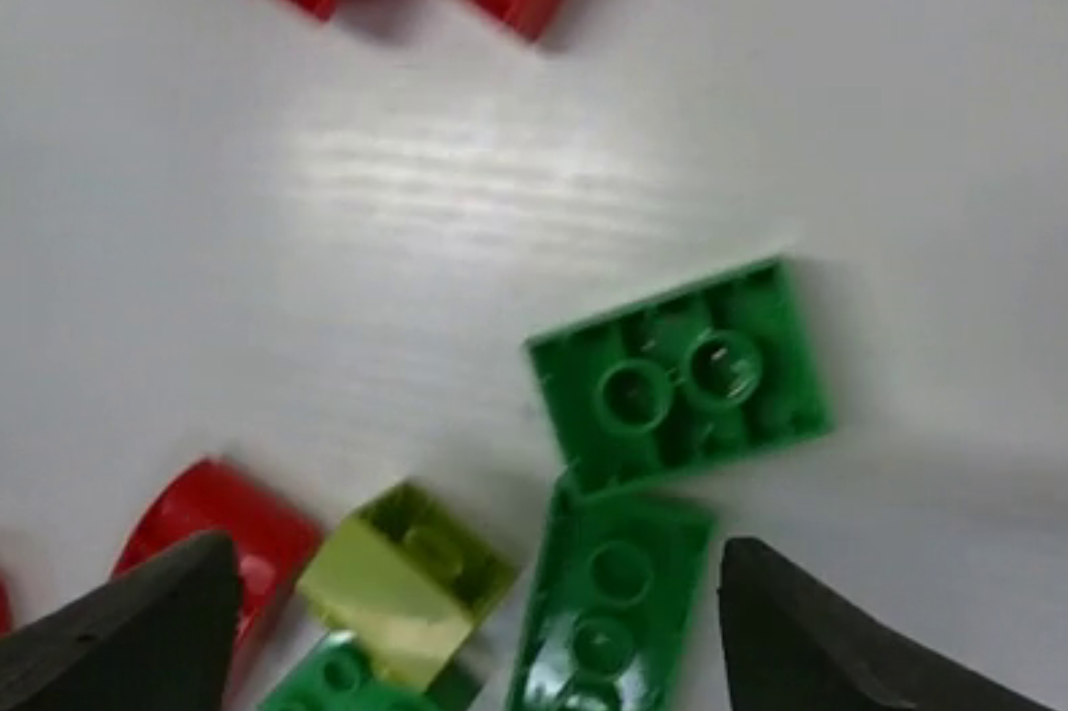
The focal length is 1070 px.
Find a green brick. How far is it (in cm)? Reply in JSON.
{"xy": [688, 379], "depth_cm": 18.4}
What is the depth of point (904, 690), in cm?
8.9
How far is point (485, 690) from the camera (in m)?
0.225
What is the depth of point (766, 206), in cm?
19.6
